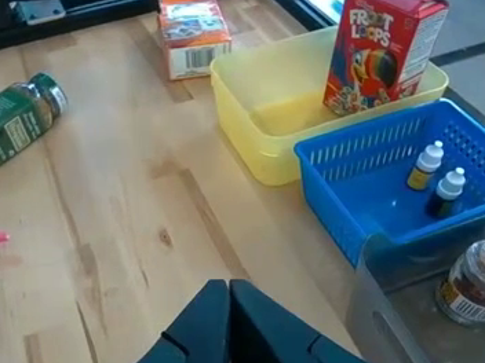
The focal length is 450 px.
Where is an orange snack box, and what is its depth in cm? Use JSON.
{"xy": [197, 39], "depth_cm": 48.6}
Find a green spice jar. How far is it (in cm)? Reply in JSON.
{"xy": [13, 118], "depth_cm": 42.8}
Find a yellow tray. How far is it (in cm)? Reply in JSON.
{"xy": [270, 77], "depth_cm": 45.2}
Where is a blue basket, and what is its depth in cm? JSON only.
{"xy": [358, 158], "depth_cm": 39.2}
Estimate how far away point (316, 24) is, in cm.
54.9
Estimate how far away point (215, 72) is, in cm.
42.1
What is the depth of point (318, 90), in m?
0.480
